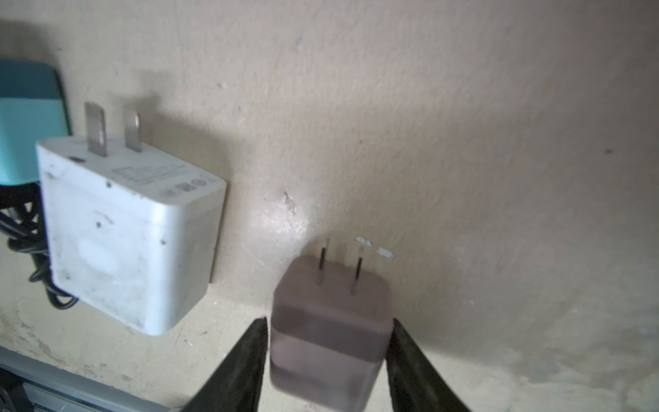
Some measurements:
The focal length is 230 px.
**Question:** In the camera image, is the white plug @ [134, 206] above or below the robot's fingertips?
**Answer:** The white plug @ [134, 206] appears above the robot's fingertips in the camera image.

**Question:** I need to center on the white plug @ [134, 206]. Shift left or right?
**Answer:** The white plug @ [134, 206]? left.

